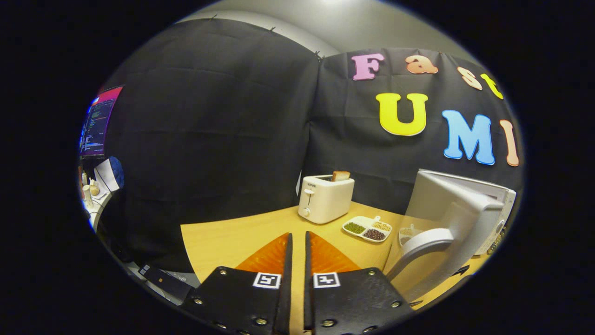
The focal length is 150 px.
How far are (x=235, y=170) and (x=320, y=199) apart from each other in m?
0.476

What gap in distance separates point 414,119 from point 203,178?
1.107 m

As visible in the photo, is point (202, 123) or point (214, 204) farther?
point (214, 204)

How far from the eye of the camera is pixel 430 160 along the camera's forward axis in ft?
1.797

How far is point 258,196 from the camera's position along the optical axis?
81.8 cm

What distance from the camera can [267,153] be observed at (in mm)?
809

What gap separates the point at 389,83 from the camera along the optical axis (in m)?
0.672

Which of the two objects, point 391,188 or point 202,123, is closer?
point 202,123

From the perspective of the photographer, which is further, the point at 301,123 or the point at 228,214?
the point at 301,123

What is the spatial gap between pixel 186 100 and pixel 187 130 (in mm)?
164

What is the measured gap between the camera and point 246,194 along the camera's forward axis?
2.507 ft

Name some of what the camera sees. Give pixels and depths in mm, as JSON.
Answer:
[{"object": "wooden tabletop", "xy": [223, 241], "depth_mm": 302}]

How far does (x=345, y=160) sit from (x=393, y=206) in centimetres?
40.6

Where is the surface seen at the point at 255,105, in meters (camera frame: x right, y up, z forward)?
(-0.242, 0.408, 0.703)

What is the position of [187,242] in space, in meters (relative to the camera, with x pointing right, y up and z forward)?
(-0.277, -0.190, 0.253)

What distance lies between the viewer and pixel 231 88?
0.583 m

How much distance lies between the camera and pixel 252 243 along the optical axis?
0.320 metres

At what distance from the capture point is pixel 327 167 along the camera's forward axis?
36.67 inches
